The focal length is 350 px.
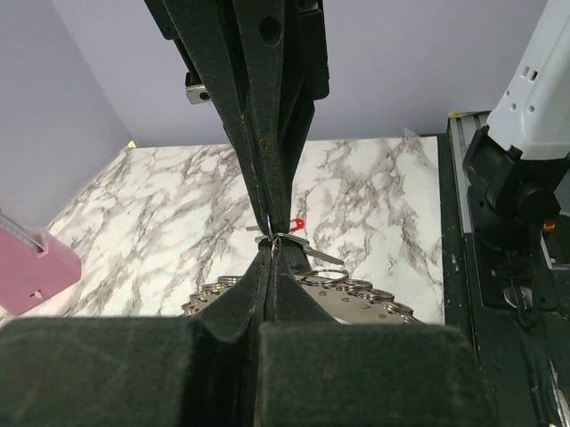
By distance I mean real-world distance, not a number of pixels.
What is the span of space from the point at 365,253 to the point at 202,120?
0.520m

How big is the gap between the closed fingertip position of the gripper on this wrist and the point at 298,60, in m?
0.093

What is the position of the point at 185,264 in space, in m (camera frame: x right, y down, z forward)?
(-0.152, 0.070, 0.521)

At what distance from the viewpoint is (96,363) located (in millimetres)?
31

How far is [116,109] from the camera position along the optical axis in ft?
2.737

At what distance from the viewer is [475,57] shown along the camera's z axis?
1.881ft

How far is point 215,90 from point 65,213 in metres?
0.701

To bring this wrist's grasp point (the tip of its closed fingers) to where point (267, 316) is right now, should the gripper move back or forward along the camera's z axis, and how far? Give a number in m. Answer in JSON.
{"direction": "back", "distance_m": 0.067}

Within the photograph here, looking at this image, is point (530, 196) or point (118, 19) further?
point (118, 19)

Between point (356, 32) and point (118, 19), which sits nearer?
point (356, 32)

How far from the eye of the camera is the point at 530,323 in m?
0.352

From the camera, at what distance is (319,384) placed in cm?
3.0

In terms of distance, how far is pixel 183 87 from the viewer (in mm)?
748

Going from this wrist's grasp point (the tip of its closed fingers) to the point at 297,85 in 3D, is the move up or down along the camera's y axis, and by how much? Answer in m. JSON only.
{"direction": "up", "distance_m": 0.080}

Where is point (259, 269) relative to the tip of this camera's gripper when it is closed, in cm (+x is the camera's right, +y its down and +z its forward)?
(-0.3, -0.1, -2.8)

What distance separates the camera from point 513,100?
316 millimetres

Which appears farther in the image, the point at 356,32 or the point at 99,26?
the point at 99,26

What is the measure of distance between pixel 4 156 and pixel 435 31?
0.765 meters

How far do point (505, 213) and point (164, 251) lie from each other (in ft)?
1.536

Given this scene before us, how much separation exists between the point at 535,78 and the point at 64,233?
73.6 cm

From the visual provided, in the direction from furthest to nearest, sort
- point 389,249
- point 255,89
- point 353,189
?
point 353,189 → point 389,249 → point 255,89

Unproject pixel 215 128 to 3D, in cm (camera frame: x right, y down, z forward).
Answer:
(-16.6, -20.7, 80.8)

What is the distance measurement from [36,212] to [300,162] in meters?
0.519

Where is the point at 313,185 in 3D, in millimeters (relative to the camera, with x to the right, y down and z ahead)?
(44, -55, 595)

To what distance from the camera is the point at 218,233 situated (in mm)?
556

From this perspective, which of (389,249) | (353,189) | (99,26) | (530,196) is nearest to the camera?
(530,196)

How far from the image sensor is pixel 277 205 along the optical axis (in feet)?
0.490
